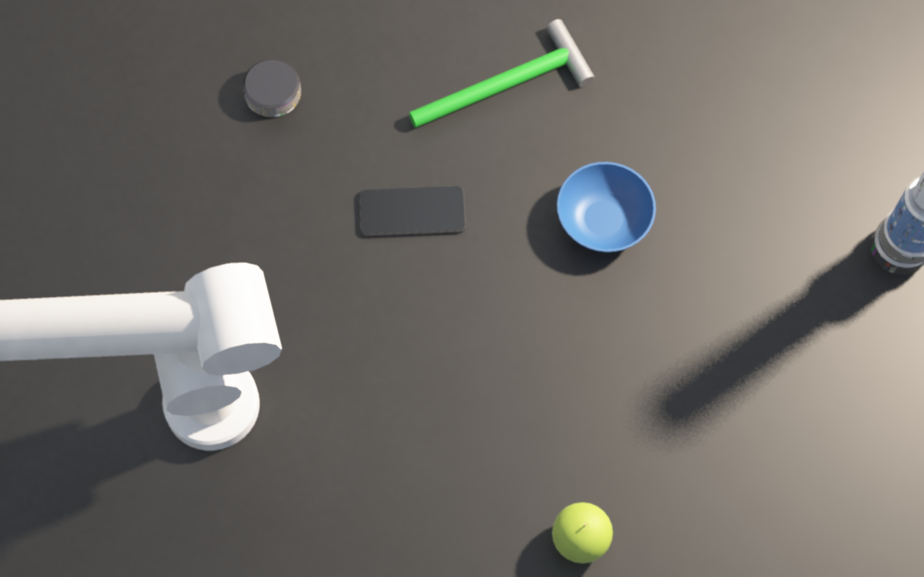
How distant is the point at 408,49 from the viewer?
104.07 inches

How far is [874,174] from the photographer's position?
8.439ft

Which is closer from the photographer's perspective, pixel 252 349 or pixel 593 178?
pixel 252 349

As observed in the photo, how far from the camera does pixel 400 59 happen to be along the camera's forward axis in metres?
2.64

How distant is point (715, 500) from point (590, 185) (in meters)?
0.50

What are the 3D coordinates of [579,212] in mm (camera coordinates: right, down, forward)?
(173, -112, 2538)

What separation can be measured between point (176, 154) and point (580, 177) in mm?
602

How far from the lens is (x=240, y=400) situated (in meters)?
2.39

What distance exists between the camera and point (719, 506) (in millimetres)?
2377

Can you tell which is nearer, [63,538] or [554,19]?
[63,538]

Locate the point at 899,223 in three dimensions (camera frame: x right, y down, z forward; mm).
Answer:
(610, -90, 2401)

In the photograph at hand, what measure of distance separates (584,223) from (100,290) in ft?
2.33

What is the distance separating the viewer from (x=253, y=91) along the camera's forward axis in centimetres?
257.3

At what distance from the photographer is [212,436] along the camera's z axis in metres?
2.37

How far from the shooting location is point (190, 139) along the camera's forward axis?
258.1cm

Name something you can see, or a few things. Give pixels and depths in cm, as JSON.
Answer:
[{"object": "hammer", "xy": [512, 77], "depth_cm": 259.9}, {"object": "can", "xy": [271, 88], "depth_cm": 257.5}]

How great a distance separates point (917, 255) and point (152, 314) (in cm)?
108.1
